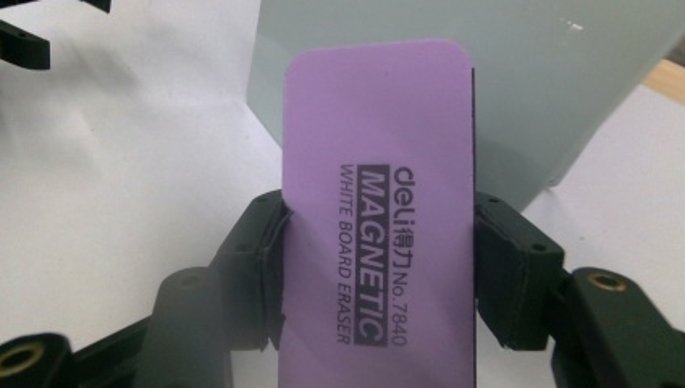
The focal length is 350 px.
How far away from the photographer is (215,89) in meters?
0.298

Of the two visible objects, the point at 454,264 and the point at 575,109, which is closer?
the point at 454,264

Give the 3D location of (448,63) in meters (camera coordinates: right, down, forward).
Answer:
(0.024, -0.029, 0.079)

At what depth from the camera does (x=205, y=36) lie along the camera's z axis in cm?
34.8

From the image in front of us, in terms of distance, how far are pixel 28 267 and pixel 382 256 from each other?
23.0 centimetres

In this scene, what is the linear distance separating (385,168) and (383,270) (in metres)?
0.022

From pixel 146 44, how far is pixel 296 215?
351 mm

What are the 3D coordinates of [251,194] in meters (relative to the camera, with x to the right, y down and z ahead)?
(-0.060, 0.001, 0.232)

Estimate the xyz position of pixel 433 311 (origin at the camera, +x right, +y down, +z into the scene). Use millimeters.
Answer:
(19, 25, 73)

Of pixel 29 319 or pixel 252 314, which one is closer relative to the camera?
pixel 252 314

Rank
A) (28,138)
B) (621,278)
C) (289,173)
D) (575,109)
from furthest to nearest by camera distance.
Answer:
1. (28,138)
2. (575,109)
3. (289,173)
4. (621,278)

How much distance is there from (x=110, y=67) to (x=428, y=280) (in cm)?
36.2

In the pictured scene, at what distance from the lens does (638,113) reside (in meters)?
0.279

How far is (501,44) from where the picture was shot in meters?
0.120

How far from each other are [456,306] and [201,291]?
0.050 m

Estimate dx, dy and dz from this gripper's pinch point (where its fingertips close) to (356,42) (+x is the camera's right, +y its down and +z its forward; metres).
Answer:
(-0.002, -0.081, 0.061)

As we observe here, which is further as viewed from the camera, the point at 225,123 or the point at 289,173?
the point at 225,123

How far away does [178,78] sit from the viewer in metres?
0.309

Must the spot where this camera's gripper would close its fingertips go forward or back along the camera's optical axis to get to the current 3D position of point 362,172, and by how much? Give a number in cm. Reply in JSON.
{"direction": "back", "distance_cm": 3.3}

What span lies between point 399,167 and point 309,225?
0.95 inches

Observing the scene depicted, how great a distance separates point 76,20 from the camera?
1.210ft

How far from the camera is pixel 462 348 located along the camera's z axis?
0.072 meters

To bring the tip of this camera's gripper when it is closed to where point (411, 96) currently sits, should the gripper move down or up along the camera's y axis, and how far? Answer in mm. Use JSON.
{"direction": "up", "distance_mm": 29}

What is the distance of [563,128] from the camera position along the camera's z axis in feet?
0.361

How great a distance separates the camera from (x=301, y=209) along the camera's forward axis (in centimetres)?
8.1

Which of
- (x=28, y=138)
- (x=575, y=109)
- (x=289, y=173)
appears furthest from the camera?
(x=28, y=138)

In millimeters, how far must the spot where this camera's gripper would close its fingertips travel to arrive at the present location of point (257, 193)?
137
